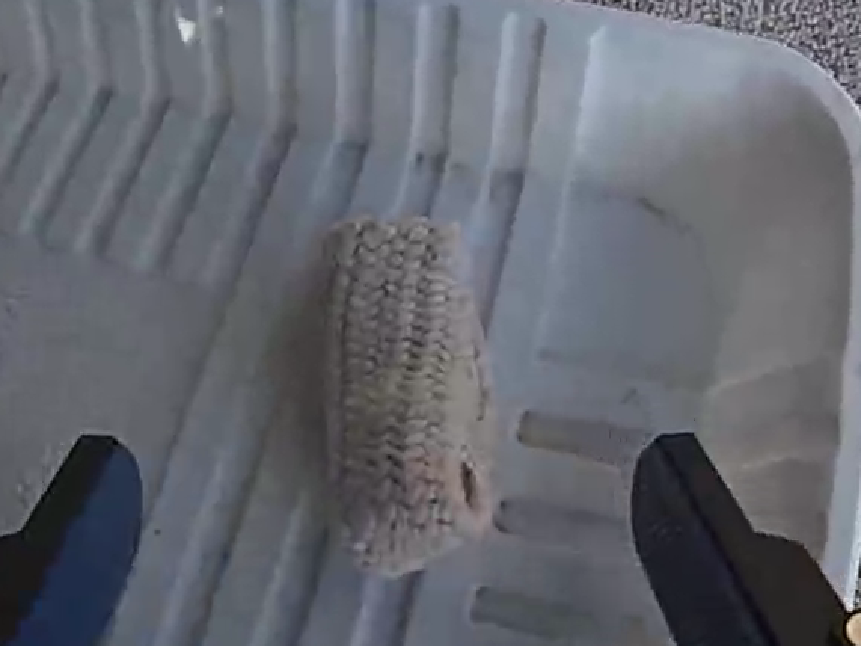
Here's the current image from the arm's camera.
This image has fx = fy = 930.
1. In this image, is the beige knitted roll narrower than 5 centimetres? True or false?
true
2. Depth to the beige knitted roll, please. Report lengths in centimetres.
13.8
